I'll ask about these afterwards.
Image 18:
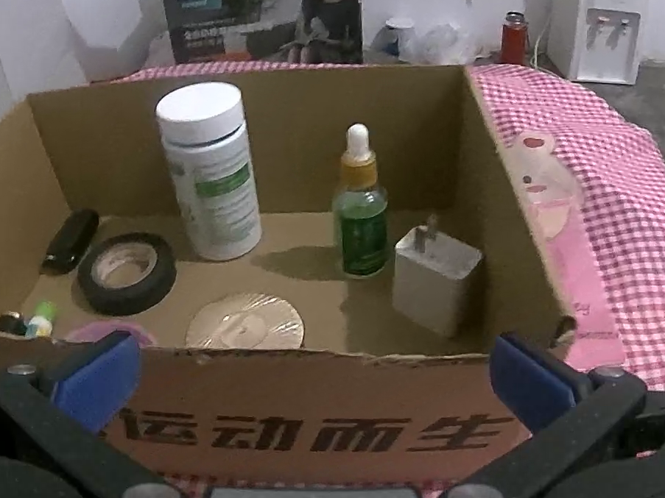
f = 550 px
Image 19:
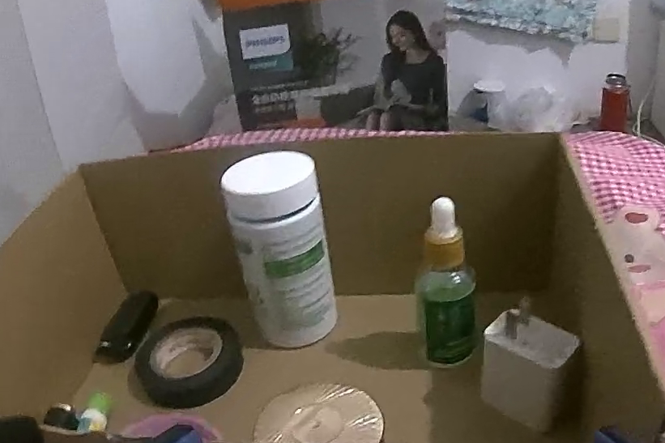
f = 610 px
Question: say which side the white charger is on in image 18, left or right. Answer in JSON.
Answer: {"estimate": "right"}

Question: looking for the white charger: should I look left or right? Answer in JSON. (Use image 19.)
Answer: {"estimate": "right"}

